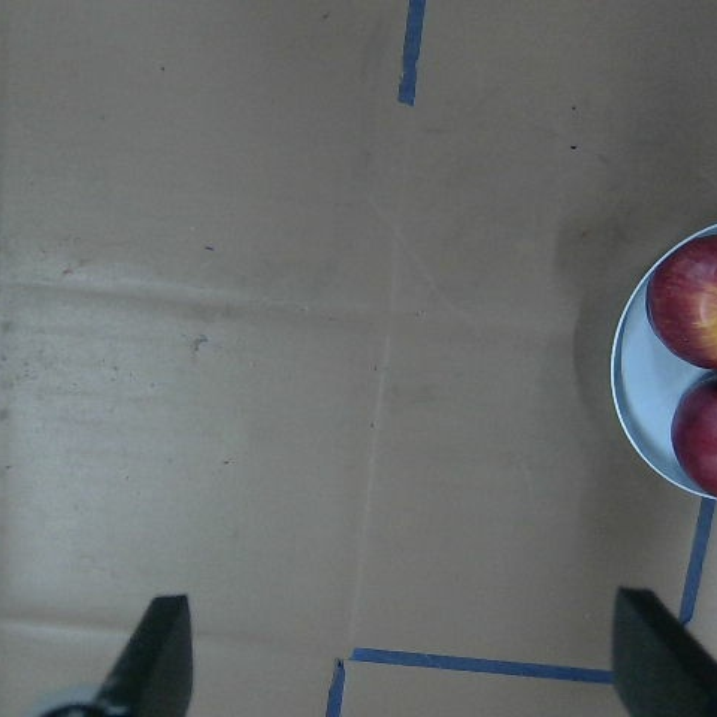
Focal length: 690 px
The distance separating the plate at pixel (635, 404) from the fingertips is 34.8cm.
